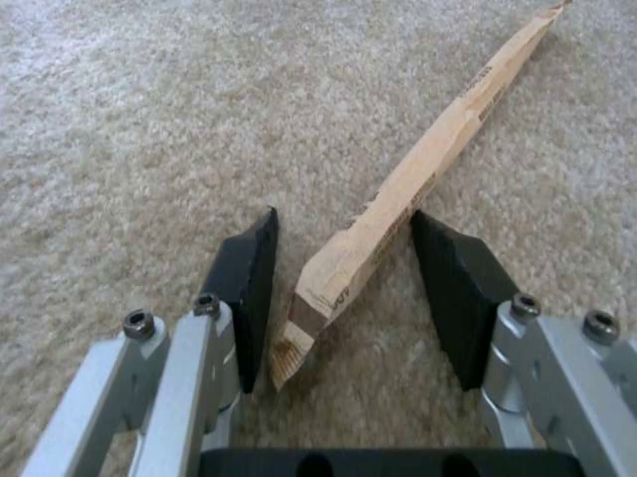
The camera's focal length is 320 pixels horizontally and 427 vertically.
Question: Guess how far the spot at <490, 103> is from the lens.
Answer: In camera coordinates, the spot at <490, 103> has a depth of 17 cm.

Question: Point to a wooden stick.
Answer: <424, 165>

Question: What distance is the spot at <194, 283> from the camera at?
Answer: In this image, the depth of the spot at <194, 283> is roughly 12 cm.

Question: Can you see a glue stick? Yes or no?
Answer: No.

